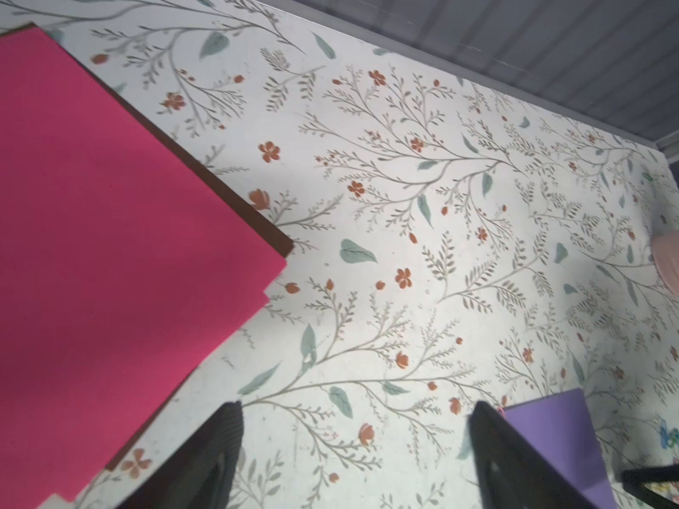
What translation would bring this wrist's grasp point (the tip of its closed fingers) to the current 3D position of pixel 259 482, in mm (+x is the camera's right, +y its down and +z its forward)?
(-50, 72, 71)

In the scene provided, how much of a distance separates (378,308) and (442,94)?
9.70 inches

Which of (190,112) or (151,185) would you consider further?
(190,112)

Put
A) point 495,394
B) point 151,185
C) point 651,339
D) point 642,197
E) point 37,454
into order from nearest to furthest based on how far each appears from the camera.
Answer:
point 37,454
point 151,185
point 495,394
point 651,339
point 642,197

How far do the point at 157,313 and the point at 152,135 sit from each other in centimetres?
11.3

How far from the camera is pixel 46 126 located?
17.8cm

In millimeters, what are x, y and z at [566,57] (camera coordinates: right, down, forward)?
(310, -252, 373)

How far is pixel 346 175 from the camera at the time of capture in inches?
9.59

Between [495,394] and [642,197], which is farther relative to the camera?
[642,197]

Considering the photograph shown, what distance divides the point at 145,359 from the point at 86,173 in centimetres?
11.0

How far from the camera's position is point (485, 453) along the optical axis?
82 millimetres

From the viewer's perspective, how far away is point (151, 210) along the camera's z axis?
185 millimetres

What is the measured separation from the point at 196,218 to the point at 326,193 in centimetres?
9.5

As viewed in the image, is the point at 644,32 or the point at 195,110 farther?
the point at 644,32

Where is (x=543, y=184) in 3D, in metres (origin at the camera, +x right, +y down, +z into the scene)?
(0.253, -0.081, 0.340)

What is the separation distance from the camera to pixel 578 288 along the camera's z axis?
31.0 centimetres

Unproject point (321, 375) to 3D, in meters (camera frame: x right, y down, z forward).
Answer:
(-0.011, 0.076, 0.193)

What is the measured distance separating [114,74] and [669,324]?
640 mm

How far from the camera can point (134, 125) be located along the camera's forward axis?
195mm

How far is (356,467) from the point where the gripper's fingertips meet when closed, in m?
0.119

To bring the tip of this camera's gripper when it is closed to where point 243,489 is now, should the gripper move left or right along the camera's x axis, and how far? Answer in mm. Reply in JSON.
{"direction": "left", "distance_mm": 58}

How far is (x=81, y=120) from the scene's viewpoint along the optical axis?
18.5cm

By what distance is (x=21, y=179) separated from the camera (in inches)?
6.57

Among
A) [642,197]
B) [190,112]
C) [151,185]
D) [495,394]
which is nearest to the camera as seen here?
[151,185]

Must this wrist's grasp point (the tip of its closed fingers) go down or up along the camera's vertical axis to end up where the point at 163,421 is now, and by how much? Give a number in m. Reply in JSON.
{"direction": "down", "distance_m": 0.034}

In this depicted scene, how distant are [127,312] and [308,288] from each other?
0.105 m

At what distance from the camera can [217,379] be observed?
0.173 metres
